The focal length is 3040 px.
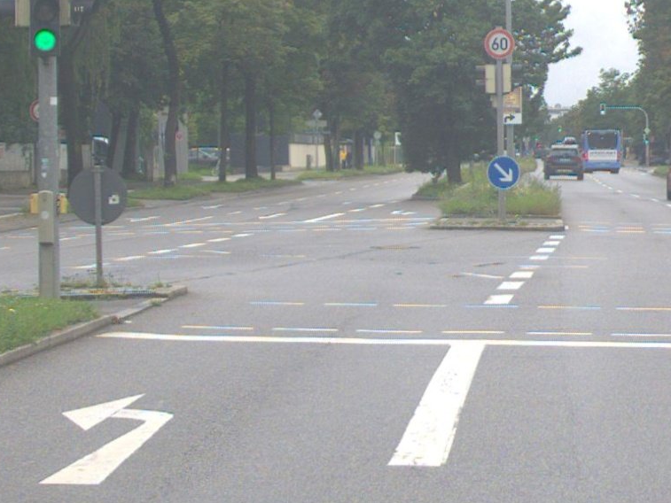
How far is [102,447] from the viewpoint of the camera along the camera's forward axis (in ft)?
49.4

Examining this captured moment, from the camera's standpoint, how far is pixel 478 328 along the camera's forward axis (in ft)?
82.3

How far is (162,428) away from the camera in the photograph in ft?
53.5

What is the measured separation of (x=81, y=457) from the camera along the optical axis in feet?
47.7

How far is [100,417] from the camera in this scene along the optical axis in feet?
55.2

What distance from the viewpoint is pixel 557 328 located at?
82.0ft
